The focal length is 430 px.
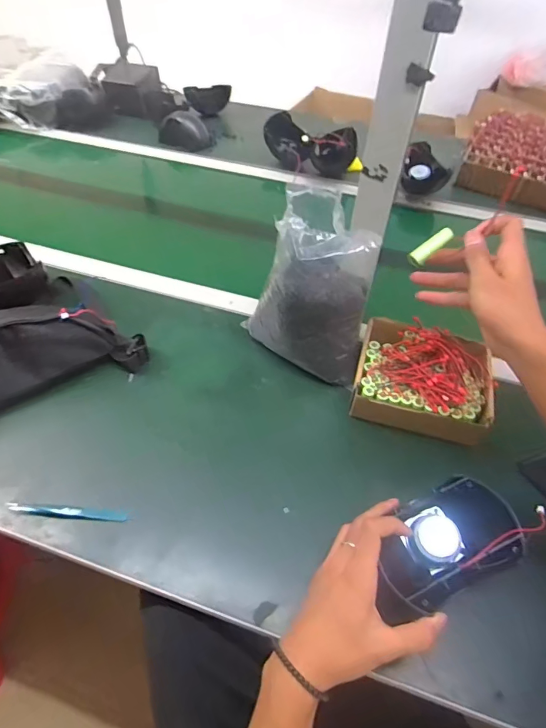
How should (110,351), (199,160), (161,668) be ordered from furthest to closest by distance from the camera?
(199,160) > (110,351) > (161,668)

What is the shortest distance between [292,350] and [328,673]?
1.129 feet

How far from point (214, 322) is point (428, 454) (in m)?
0.361

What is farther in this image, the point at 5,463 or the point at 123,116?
the point at 123,116

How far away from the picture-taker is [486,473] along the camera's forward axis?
1.661 ft

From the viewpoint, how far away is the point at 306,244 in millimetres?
473

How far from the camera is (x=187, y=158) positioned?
3.382ft

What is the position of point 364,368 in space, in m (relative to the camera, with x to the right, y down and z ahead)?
(0.115, 0.006, 0.543)

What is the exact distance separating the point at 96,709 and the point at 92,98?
1456mm

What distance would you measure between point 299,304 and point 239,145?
0.754m

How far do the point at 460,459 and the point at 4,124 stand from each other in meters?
1.292

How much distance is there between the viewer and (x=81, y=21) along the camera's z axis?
1.307m

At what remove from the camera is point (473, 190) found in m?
0.957

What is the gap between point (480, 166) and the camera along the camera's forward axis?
922 mm

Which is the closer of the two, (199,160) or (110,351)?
(110,351)

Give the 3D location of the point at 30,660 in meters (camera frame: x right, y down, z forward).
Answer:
(-0.533, 0.652, 0.948)

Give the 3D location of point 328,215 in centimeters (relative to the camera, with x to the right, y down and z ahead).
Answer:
(6.8, -18.2, 52.9)

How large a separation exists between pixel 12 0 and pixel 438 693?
6.292ft

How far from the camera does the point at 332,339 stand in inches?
21.51

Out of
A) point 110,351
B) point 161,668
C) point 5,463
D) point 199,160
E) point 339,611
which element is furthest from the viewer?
point 199,160

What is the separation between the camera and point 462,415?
0.504m

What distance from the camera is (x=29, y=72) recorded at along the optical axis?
1.122 meters

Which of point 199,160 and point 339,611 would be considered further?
point 199,160
